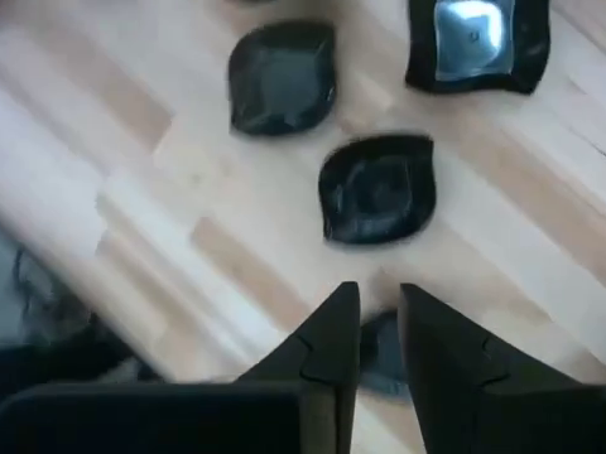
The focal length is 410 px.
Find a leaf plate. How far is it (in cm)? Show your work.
Pixel: (376, 187)
Opposite edges: (318, 193), (434, 186)
Span in the image = sqrt((434 - 318)**2 + (193 - 186)**2) = 116 px
Real span ~ 8.9 cm
Depth = focal length * real span / span in the image = 410 * 8.9 / 116 = 31.5 cm
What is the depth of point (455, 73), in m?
0.270
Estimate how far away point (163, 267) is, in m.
0.413
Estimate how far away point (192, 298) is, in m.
0.409
